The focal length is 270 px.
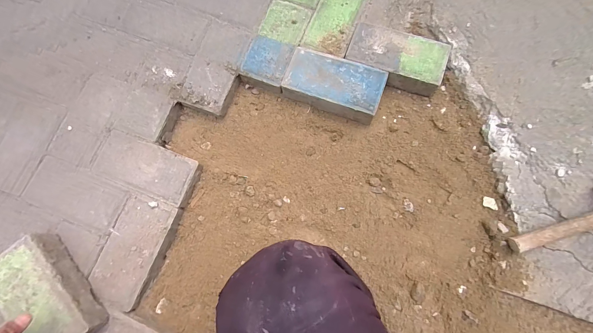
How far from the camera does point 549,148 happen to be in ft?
1.741

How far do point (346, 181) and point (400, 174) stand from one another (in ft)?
0.378

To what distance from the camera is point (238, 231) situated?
577mm

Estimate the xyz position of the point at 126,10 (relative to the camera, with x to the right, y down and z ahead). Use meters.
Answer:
(-0.398, -0.365, 0.635)

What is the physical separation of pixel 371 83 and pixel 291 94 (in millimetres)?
179

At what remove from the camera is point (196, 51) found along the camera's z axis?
617mm

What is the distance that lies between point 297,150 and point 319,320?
0.440 m

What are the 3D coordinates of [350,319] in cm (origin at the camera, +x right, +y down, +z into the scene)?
(4.2, 11.9, 21.2)

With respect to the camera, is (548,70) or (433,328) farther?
(548,70)

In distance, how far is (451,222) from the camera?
553 mm

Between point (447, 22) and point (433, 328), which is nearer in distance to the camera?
point (433, 328)

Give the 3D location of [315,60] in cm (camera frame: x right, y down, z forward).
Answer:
(4.1, -23.1, 59.0)

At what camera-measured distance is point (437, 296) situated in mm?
522

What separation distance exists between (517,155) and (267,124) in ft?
1.681

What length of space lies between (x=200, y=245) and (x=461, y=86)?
658 millimetres

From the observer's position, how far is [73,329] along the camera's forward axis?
452 millimetres

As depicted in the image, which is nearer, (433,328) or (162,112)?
(433,328)

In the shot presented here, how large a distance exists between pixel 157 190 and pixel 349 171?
0.405m

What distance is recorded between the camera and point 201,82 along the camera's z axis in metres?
0.602

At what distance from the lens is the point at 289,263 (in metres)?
0.223

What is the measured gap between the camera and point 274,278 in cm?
20.8
